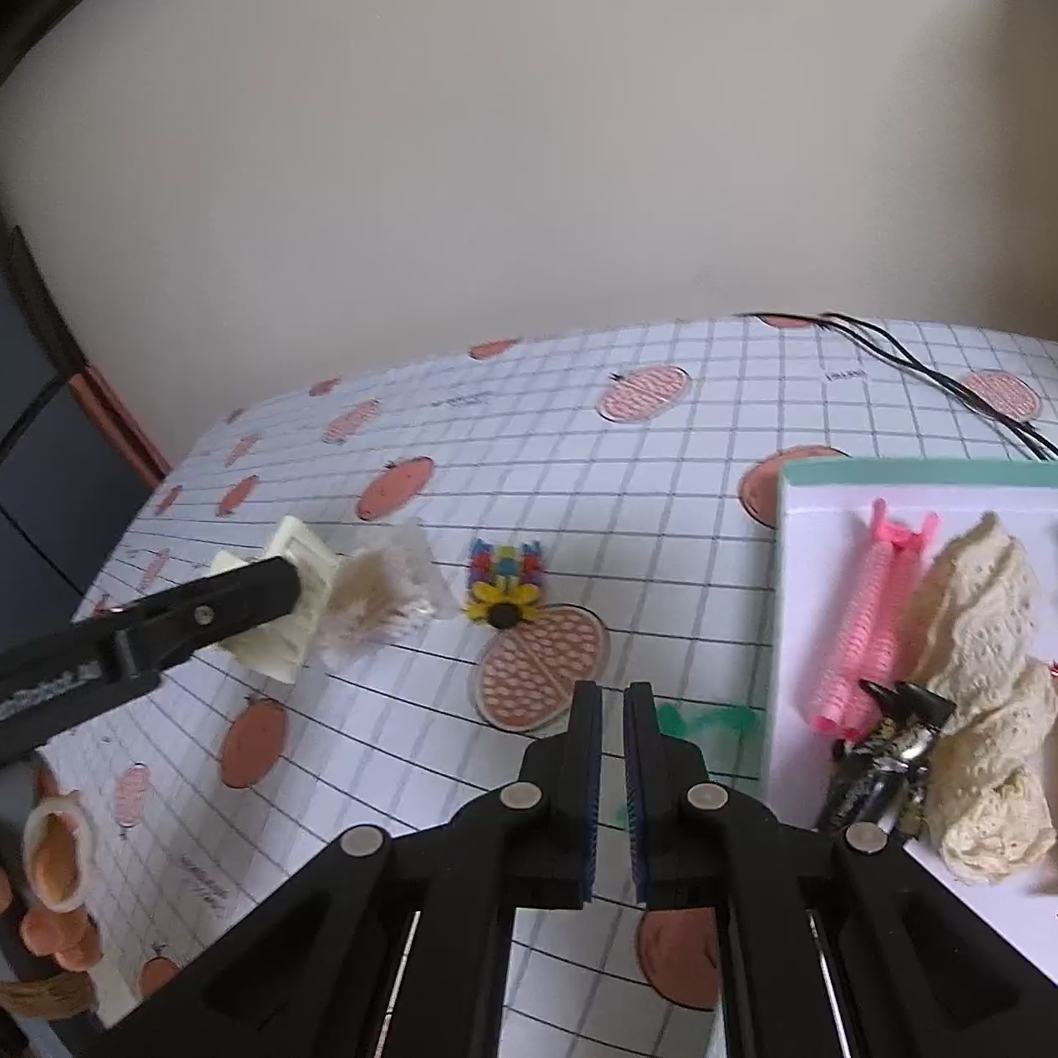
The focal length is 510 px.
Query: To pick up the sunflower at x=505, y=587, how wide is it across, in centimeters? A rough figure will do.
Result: My estimate is 4 cm.
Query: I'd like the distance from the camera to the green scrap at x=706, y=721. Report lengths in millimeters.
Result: 199 mm or so.
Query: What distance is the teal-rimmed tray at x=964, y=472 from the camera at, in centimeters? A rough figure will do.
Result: 20 cm or so.
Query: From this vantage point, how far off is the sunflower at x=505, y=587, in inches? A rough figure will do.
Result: Close to 9 in.
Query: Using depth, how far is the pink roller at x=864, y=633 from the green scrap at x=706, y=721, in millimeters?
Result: Best guess: 72 mm.
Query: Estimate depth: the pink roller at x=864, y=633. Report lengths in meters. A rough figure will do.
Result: About 0.17 m from the camera.
